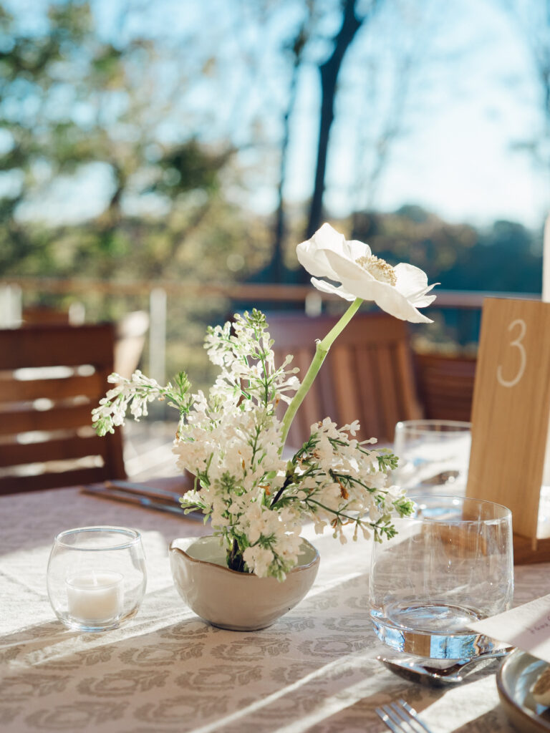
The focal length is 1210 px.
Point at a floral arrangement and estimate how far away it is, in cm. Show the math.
Pixel: (256, 432)
Edges: (227, 564), (356, 242)
Size in pixels = sqrt((356 - 227)^2 + (564 - 242)^2) = 347 px
Actual size: about 23.0 cm
Distance from the camera = focal length * actual size / size in pixels = 1210 * 23.0 / 347 = 80.2 cm
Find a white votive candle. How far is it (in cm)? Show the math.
Pixel: (94, 596)
Edges: (66, 601), (123, 591)
Size in pixels = sqrt((123 - 66)^2 + (601 - 591)^2) = 58 px
Actual size: about 3.9 cm
Distance from the camera = focal length * actual size / size in pixels = 1210 * 3.9 / 58 = 81.4 cm
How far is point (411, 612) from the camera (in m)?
0.809
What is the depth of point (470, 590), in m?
0.796
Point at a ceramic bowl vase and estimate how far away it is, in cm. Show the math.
Pixel: (236, 587)
Edges: (173, 575), (304, 596)
Size in pixels = sqrt((304 - 173)^2 + (596 - 575)^2) = 133 px
Actual size: about 9.0 cm
Distance from the camera = focal length * actual size / size in pixels = 1210 * 9.0 / 133 = 81.9 cm
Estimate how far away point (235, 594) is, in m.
0.816
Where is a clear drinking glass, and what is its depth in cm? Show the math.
Pixel: (442, 576)
Edges: (405, 651), (480, 500)
Size in pixels = sqrt((480 - 405)^2 + (651 - 500)^2) = 169 px
Actual size: about 11.0 cm
Distance from the camera = focal length * actual size / size in pixels = 1210 * 11.0 / 169 = 78.8 cm
